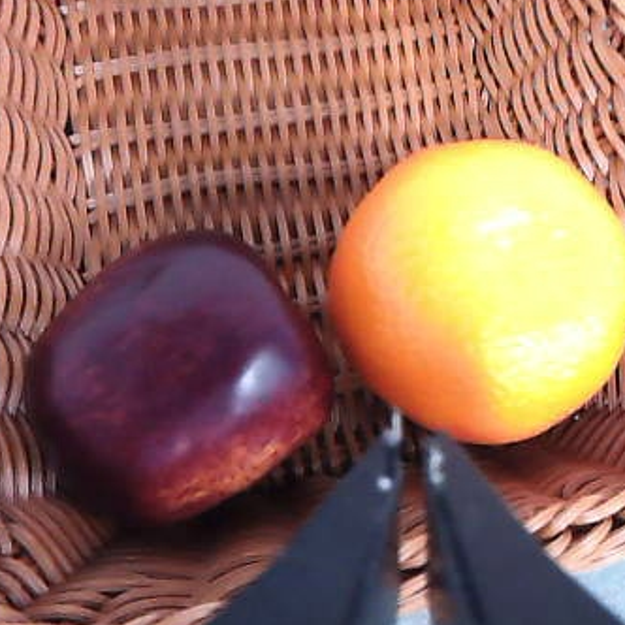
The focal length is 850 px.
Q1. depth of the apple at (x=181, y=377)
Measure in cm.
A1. 17.5 cm.

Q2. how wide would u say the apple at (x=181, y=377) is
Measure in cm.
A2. 6.0 cm.

